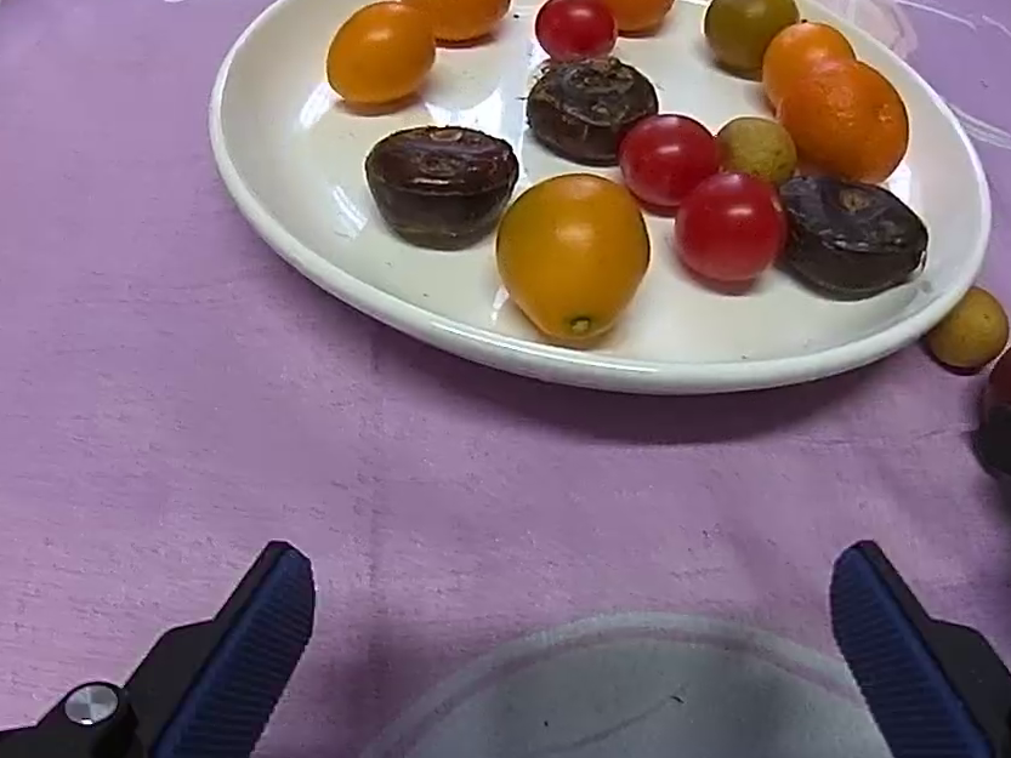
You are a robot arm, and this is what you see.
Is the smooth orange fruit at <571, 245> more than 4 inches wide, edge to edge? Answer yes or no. No
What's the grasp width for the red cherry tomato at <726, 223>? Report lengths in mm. 30 millimetres
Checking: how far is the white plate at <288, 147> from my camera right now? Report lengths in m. 0.215 metres
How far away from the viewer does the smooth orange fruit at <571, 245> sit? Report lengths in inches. 6.6 inches
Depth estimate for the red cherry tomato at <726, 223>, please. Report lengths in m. 0.191 metres
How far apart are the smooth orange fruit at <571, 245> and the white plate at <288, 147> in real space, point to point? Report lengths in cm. 10.8 centimetres
